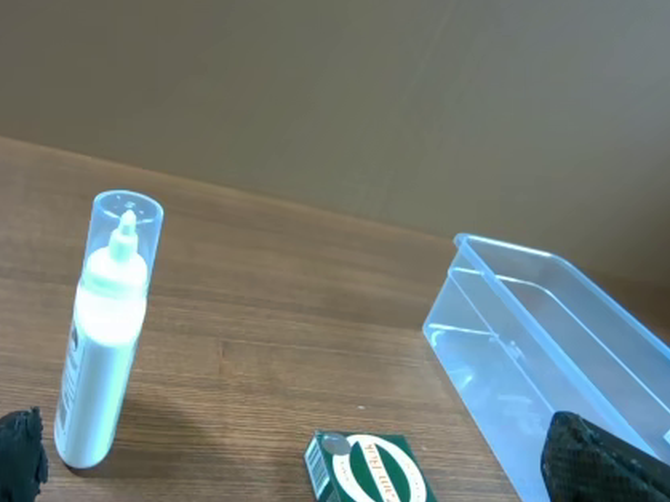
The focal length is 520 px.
Suppose the picture is shown in a mirror. Does the bottle seen at (106,341) then appear on the left?
Answer:
No.
Suppose the image were accidentally flipped top-to-bottom. On which side of centre would the bottle seen at (106,341) then be, right or left?
Answer:
Left.
